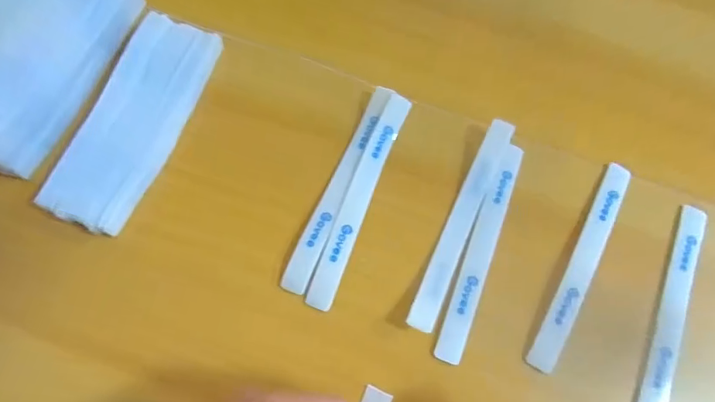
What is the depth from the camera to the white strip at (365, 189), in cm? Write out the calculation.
Opposite edges: (399, 95), (315, 308)
Real size parallel to the image plane ~ 11.7 cm
Apparent size = sqrt((399 - 315)**2 + (308 - 95)**2) = 229 px
Focal length ~ 470 px
Distance from the camera = focal length * real size / apparent size = 470 * 11.7 / 229 = 24.0 cm
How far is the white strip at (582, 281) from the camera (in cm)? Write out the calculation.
Opposite edges: (624, 167), (538, 369)
Real size parallel to the image plane ~ 11.0 cm
Apparent size = sqrt((624 - 538)**2 + (369 - 167)**2) = 220 px
Distance from the camera = focal length * real size / apparent size = 470 * 11.0 / 220 = 23.5 cm
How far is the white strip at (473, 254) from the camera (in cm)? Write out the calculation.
Opposite edges: (514, 144), (444, 362)
Real size parallel to the image plane ~ 11.4 cm
Apparent size = sqrt((514 - 444)**2 + (362 - 144)**2) = 229 px
Distance from the camera = focal length * real size / apparent size = 470 * 11.4 / 229 = 23.4 cm
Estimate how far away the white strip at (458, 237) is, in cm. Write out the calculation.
Opposite edges: (503, 120), (417, 330)
Real size parallel to the image plane ~ 11.4 cm
Apparent size = sqrt((503 - 417)**2 + (330 - 120)**2) = 227 px
Distance from the camera = focal length * real size / apparent size = 470 * 11.4 / 227 = 23.6 cm
